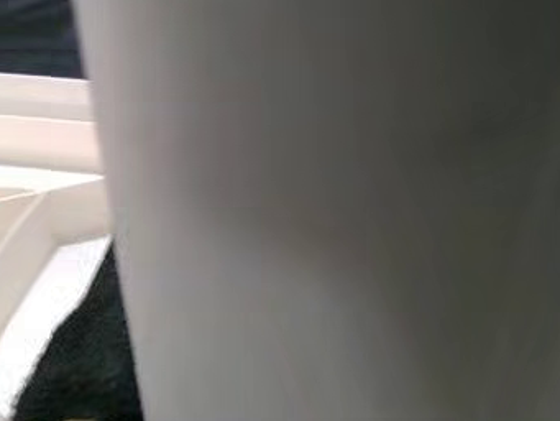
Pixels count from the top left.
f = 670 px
From where the picture was taken, point column 472, row 301 is about fifty-five millimetres away.
The camera's distance to point column 247, row 377 comes out to sixty-four millimetres.
Along the camera's viewing axis, point column 302, row 411 is sixty-four millimetres out.
Measured from the camera, point column 186, row 214 is fifty-eight millimetres away.
Seen from the camera, point column 288, row 5 lies at a depth of forty-seven millimetres.
